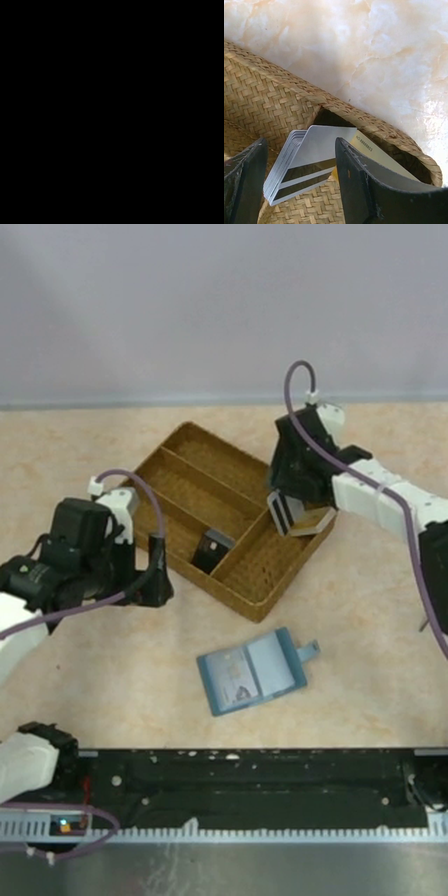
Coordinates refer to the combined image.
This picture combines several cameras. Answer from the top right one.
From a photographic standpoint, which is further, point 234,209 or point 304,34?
point 304,34

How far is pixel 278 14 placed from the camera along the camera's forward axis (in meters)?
0.21

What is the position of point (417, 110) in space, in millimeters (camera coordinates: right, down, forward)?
(76, -1, 202)

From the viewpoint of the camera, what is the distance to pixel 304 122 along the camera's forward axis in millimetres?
218

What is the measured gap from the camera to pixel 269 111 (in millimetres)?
222

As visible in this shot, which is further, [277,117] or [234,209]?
[277,117]

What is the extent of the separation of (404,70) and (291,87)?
11.0 cm

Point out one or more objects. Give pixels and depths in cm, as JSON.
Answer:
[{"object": "tan card", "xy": [384, 156], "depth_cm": 17.4}]

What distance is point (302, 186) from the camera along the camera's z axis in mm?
168

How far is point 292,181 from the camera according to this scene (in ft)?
0.50

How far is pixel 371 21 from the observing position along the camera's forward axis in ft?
0.65

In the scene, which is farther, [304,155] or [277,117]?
[277,117]

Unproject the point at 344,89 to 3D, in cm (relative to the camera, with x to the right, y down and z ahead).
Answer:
(0.8, -2.3, 20.9)

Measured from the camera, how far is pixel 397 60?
0.20 m

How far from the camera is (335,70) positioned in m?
0.21

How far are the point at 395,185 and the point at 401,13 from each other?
172 mm

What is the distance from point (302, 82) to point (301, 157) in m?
0.07

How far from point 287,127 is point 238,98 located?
6.9cm
